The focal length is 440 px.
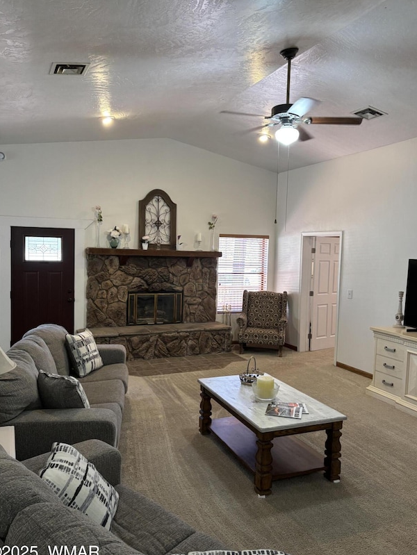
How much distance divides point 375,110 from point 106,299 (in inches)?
170

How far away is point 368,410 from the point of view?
14.5 feet

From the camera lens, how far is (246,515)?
8.58 ft

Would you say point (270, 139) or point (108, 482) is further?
point (270, 139)

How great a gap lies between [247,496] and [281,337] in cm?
406

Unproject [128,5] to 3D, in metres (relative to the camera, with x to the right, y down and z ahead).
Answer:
(-0.44, -1.49, 2.43)

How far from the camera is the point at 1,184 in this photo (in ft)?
19.4

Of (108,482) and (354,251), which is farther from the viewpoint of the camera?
(354,251)

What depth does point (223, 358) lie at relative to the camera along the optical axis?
6.46 m

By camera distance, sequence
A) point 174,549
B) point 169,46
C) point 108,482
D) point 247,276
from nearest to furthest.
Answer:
point 174,549, point 108,482, point 169,46, point 247,276

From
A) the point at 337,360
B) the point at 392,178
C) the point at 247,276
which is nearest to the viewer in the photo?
the point at 392,178

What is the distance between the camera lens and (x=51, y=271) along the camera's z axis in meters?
6.20

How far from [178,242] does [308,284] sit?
2199 millimetres

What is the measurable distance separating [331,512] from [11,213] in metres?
5.28

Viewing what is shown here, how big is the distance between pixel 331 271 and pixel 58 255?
4.32m

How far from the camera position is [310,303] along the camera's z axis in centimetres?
713

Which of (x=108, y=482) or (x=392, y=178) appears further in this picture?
(x=392, y=178)

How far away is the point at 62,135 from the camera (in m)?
5.83

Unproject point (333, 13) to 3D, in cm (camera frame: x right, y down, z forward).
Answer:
(85, -178, 299)

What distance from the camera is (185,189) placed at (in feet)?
23.1

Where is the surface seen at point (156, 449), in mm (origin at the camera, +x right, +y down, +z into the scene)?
(-413, 1351, 3449)

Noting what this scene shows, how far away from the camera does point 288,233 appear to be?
293 inches

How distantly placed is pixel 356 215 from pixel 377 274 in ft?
2.91
